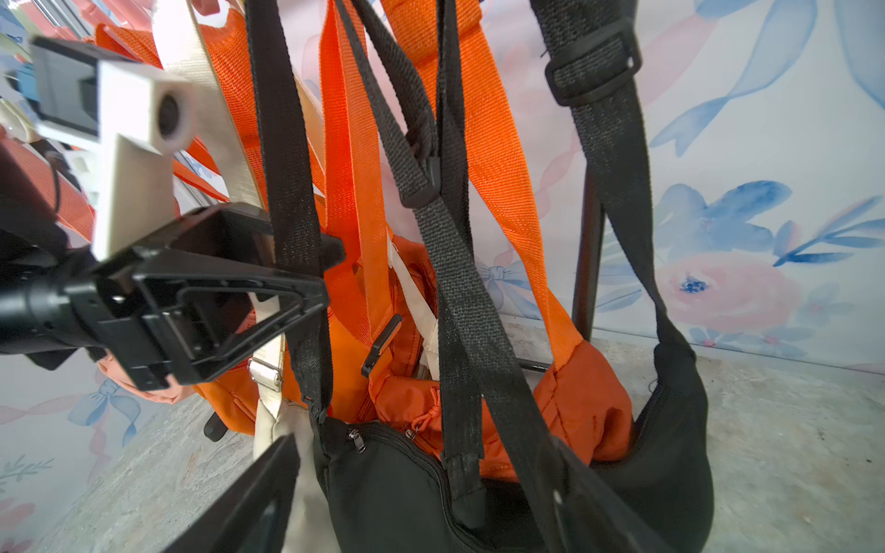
Projected onto the approach axis, the distance from the fingertips to the zipper located at x=370, y=431 comes to 170 mm.
To be in line with the zipper located at x=370, y=431, the fingertips should slide 60 mm to the left.
